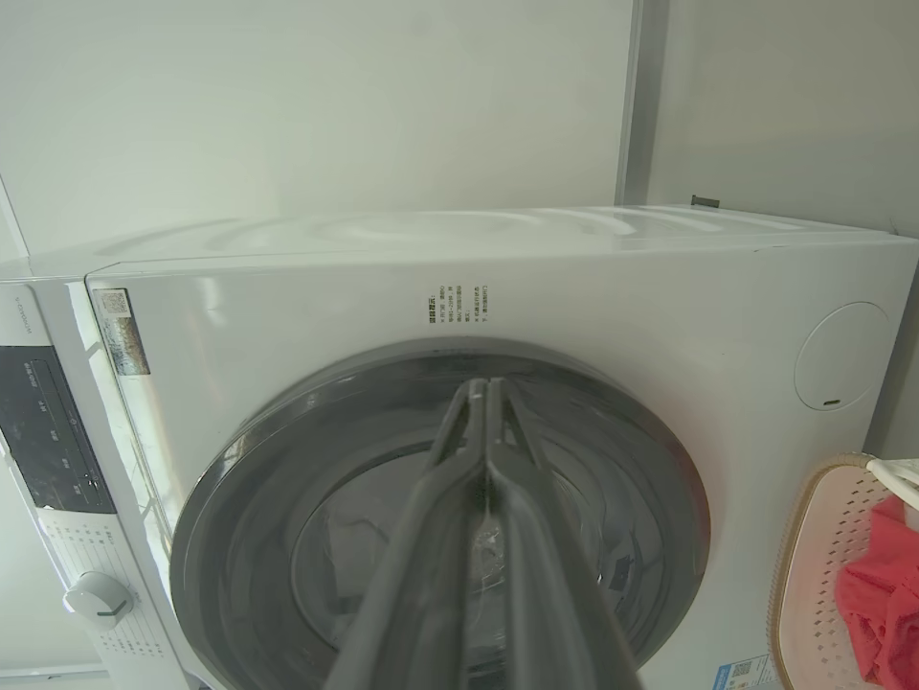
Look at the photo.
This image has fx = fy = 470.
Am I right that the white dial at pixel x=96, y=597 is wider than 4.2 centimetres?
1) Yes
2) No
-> 1
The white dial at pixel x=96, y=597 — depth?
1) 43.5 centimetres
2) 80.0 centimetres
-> 1
